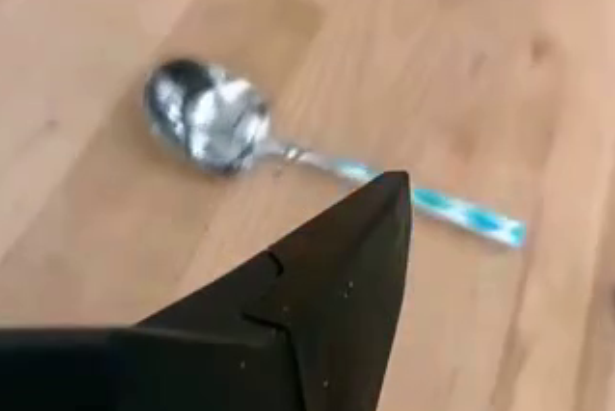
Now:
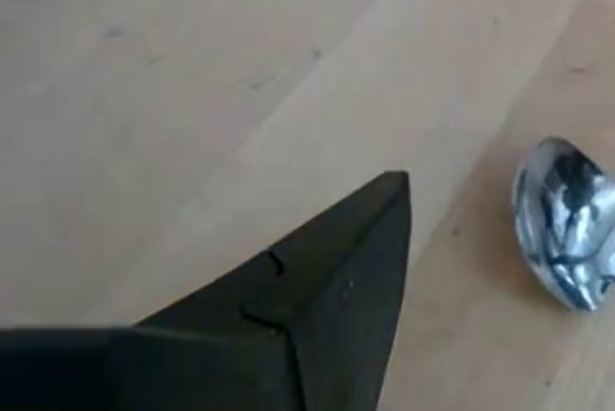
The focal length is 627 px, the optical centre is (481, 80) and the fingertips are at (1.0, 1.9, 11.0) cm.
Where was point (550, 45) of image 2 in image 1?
out of view
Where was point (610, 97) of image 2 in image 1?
[255, 24]
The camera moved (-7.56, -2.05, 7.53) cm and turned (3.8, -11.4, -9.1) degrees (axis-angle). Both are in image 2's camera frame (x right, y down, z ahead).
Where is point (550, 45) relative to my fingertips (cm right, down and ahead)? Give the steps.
In image 1: out of view, so can't triangulate
Depth ≈ 18.5 cm
Right of the camera = (x - centre x) * depth / focal length = (550 - 481) * 18.5 / 627 = 2.0 cm
Down from the camera = (y - centre y) * depth / focal length = (45 - 80) * 18.5 / 627 = -1.0 cm
Offset = (right, down, depth) - fingertips = (2.0, -1.0, 18.5) - (1.0, 1.9, 11.0) = (1.0, -2.9, 7.5) cm
Between the fingers? no
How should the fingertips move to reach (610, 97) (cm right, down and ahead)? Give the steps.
In image 1: (255, 24)
Lens distortion: small
Without the rotation = (255, 24) rotated by (-3.8, 11.4, 9.1) degrees = (396, 44)
Parallax in x = 396 - 610 = -214 px
Pixels from centre = 396 - 481 = -85 px
Depth = (focal length * move right - pixels from centre * move ahead) / parallax = (627 * (-7.56) - (-85) * 7.53) / (-214) = (-4740.12 - (-640.05)) / (-214) = -4100.07 / (-214) = 19.2 cm
Right of the camera = (x - centre x) * depth / focal length = (610 - 481) * 19.2 / 627 = 4.0 cm
Down from the camera = (y - centre y) * depth / focal length = (97 - 80) * 19.2 / 627 = 0.5 cm
Offset = (right, down, depth) - fingertips = (4.0, 0.5, 19.2) - (1.0, 1.9, 11.0) = (3.0, -1.4, 8.2) cm
Between the fingers? no
